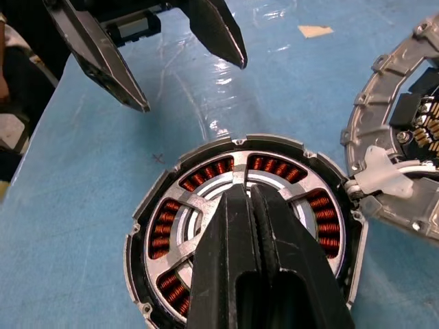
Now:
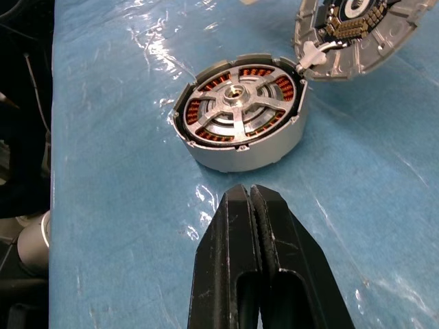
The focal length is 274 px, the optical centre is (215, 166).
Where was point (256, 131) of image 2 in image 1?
hidden
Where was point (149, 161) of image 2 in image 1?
[99, 250]
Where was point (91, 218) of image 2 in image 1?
out of view
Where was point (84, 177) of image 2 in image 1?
[21, 238]
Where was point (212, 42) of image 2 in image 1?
[246, 82]
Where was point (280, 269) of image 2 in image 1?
on the gripper
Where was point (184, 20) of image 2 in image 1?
hidden
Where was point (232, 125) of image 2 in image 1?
hidden
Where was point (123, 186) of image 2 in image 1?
[53, 279]
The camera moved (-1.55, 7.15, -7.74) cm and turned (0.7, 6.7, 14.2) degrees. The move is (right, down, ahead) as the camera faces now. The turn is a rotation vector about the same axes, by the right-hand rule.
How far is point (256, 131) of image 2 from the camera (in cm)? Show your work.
Same point in image 1: hidden, so can't triangulate
Estimated depth: about 16.7 cm
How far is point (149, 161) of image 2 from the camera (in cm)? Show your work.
Same point in image 1: (99, 250)
Lens distortion: small
Without the rotation = (99, 250) rotated by (-0.7, -6.7, -14.2) degrees = (86, 290)
Disparity in y = 290 - 161 = 129 px
Pixels from centre = 290 - 166 = 124 px
Depth = (focal length * move down - pixels from centre * move ahead) / disparity = (274 * 7.15 - 124 * (-7.74)) / 129 = (1959.1 - (-959.76)) / 129 = 2918.86 / 129 = 22.6 cm
